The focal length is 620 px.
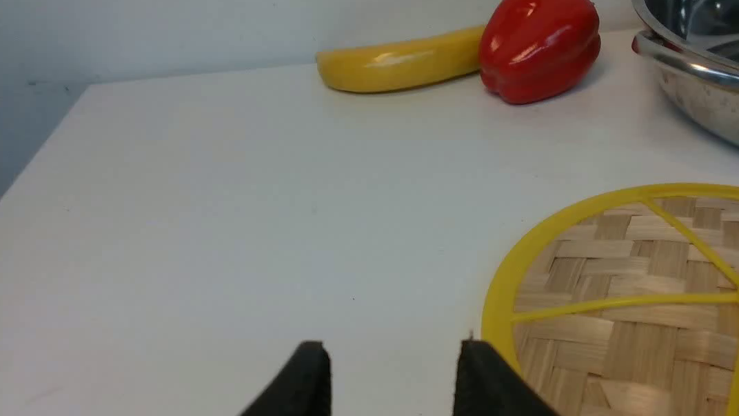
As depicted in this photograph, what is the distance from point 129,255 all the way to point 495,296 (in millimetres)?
222

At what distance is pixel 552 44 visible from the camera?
43.9cm

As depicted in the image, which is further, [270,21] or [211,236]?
[270,21]

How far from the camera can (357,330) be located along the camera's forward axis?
0.312 metres

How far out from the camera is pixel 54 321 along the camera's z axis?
341 millimetres

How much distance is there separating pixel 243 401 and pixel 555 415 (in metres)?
0.224

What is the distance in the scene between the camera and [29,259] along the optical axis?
387 millimetres

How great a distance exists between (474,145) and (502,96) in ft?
0.191

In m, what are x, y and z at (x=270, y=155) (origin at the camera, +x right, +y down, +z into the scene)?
(-0.072, -0.038, 0.455)

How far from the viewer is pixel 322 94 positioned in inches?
20.64

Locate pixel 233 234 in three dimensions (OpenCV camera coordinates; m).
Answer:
(-0.084, 0.017, 0.386)

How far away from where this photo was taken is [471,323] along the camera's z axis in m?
0.308

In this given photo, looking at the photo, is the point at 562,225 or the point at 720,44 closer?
the point at 562,225

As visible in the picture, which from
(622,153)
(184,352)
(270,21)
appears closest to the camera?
(184,352)

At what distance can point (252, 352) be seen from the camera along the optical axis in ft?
1.015

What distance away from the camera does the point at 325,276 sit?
1.141 ft

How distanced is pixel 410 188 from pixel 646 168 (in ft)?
0.489

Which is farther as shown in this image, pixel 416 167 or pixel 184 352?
pixel 416 167

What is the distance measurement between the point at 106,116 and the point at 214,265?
0.239 m

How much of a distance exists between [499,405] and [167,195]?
1.234 feet

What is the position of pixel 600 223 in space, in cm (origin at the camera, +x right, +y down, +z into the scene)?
(12.8, 0.8, 34.2)

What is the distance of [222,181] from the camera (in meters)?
0.434

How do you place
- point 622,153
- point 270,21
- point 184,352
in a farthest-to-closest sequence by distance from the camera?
point 270,21, point 622,153, point 184,352
